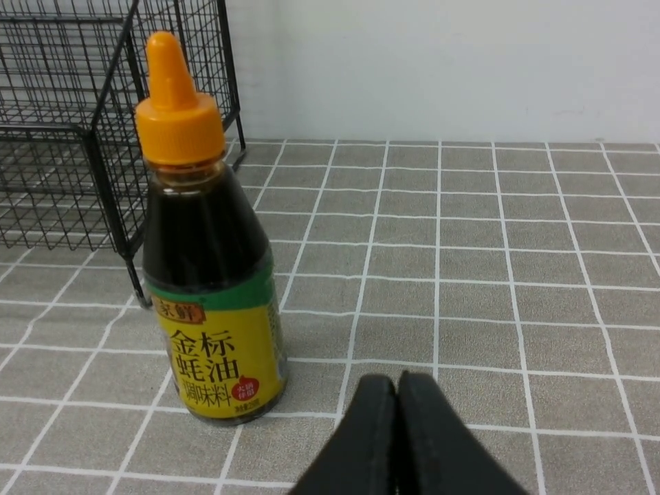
In camera coordinates, the spot at (290,439) has a depth of 30.5cm.
In this photo, of the spot at (465,199) and the spot at (207,337), the one closer to the camera is the spot at (207,337).
Compared with the spot at (438,412), the spot at (488,212) is farther from the lens by 38.3cm.
